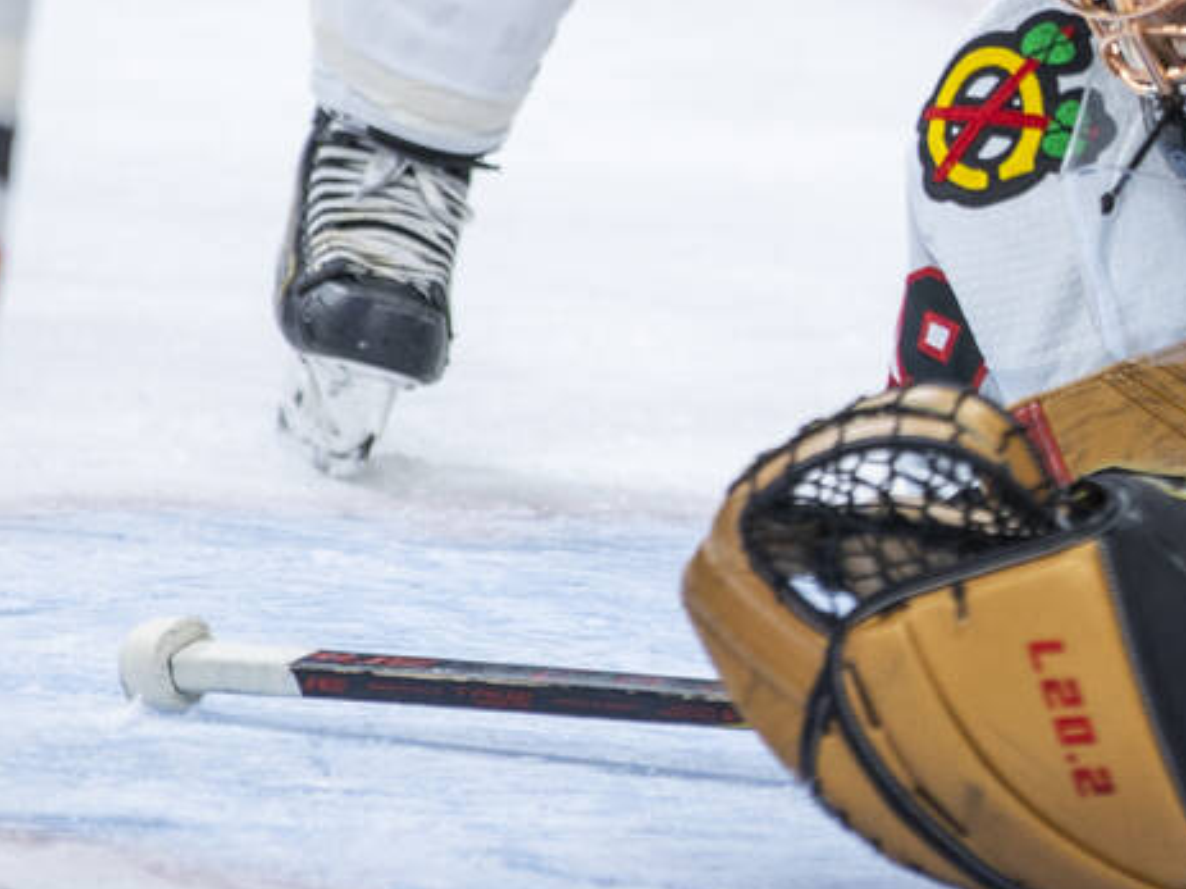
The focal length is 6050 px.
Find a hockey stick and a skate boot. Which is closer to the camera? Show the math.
Hockey stick: pixel (400, 680), depth ~ 318.3 cm
Skate boot: pixel (365, 283), depth ~ 383.6 cm
Depths: 318.3 < 383.6
Answer: hockey stick
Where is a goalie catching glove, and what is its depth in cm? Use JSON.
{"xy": [1097, 649], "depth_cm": 285.7}
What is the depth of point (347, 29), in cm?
387.8
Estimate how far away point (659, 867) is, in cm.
303.3
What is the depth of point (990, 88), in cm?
343.4
